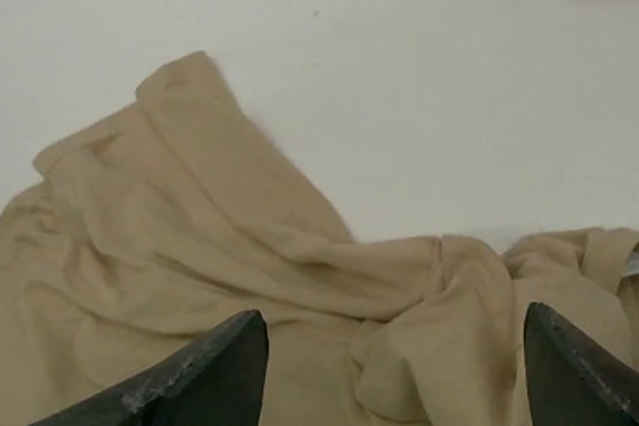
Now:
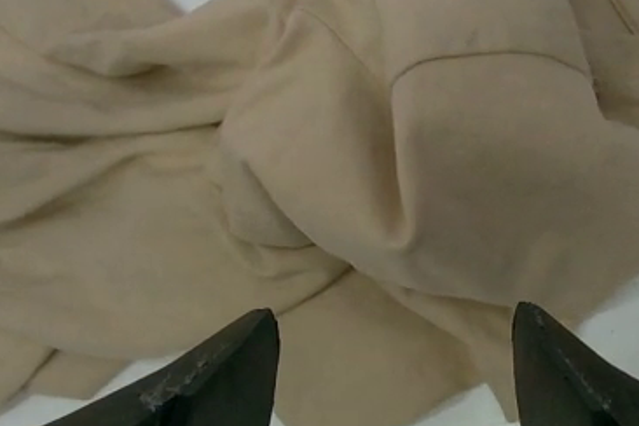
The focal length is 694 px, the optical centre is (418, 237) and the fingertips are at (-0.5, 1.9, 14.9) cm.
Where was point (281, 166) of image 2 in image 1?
[430, 370]
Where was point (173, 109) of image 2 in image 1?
[332, 298]
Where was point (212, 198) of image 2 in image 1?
[347, 367]
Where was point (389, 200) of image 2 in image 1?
[498, 413]
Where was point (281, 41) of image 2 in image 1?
[446, 291]
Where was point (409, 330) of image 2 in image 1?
out of view
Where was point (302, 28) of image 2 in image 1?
[461, 287]
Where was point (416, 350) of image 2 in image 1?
out of view
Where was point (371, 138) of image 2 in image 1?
[489, 368]
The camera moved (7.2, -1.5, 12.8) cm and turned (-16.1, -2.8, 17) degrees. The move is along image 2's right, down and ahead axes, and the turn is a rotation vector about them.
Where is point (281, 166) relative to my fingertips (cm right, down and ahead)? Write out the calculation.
Same point in image 1: (430, 370)
Lens distortion: small
Corrected for the turn = (430, 370) rotated by (16.1, 2.8, -17) degrees = (473, 162)
Parallax in x = 473 - 281 = 192 px
Pixels from centre = 473 - 418 = 55 px
Depth = (focal length * move right - pixels from centre * move ahead) / parallax = (694 * 7.2 - 55 * 12.8) / 192 = (4996.8 - 704) / 192 = 4292.8 / 192 = 22.4 cm
Right of the camera = (x - centre x) * depth / focal length = (281 - 418) * 22.4 / 694 = -4.4 cm
Down from the camera = (y - centre y) * depth / focal length = (166 - 237) * 22.4 / 694 = -2.3 cm
Offset = (right, down, depth) - fingertips = (-4.4, -2.3, 22.4) - (-0.5, 1.9, 14.9) = (-3.9, -4.2, 7.5) cm
Would closing now pinch that exact spot? no
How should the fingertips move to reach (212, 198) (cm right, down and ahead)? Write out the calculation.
Same point in image 1: (347, 367)
Lens distortion: small
Corrected for the turn = (347, 367) rotated by (16.1, 2.8, -17) degrees = (393, 183)
Parallax in x = 393 - 212 = 181 px
Pixels from centre = 393 - 418 = -25 px
Depth = (focal length * move right - pixels from centre * move ahead) / parallax = (694 * 7.2 - (-25) * 12.8) / 181 = (4996.8 - (-320)) / 181 = 5316.8 / 181 = 29.4 cm
Right of the camera = (x - centre x) * depth / focal length = (212 - 418) * 29.4 / 694 = -8.7 cm
Down from the camera = (y - centre y) * depth / focal length = (198 - 237) * 29.4 / 694 = -1.7 cm
Offset = (right, down, depth) - fingertips = (-8.7, -1.7, 29.4) - (-0.5, 1.9, 14.9) = (-8.2, -3.6, 14.5) cm
Would closing now pinch that exact spot? no
